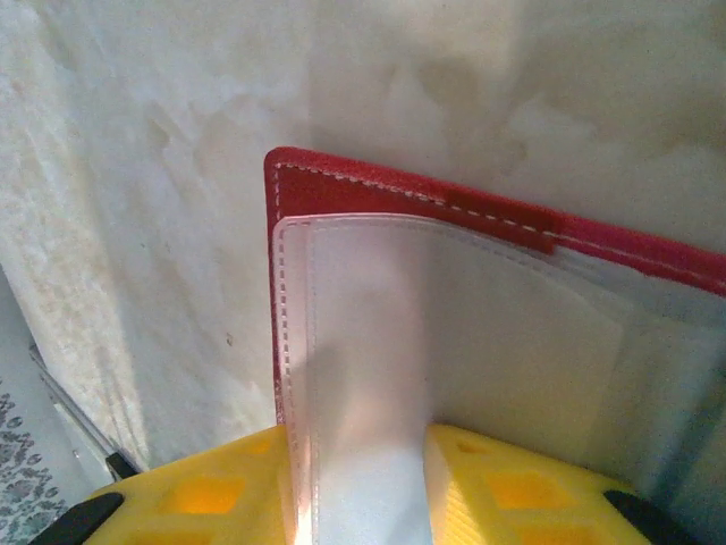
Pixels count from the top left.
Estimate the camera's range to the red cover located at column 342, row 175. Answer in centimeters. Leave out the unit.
8.4

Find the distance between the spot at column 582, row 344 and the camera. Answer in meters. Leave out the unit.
0.068

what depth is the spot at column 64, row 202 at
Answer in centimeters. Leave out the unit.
21.4

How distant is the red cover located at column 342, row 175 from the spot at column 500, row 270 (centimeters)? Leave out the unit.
3.4

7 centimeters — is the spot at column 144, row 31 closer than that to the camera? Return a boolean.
False

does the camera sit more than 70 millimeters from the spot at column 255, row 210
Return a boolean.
True

